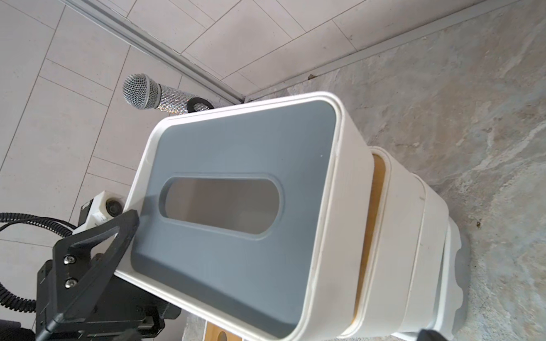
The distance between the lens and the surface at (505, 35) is 14.1 inches.
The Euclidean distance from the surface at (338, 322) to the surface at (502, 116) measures 13.0 inches.
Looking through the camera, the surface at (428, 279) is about 8.9 inches away.
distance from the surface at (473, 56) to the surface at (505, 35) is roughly 1.4 inches
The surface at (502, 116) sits 13.1 inches from the camera.
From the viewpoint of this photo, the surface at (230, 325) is 5.8 inches away.
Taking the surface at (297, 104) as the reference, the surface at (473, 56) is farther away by 8.4 inches.
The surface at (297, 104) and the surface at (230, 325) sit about 4.8 inches from each other.
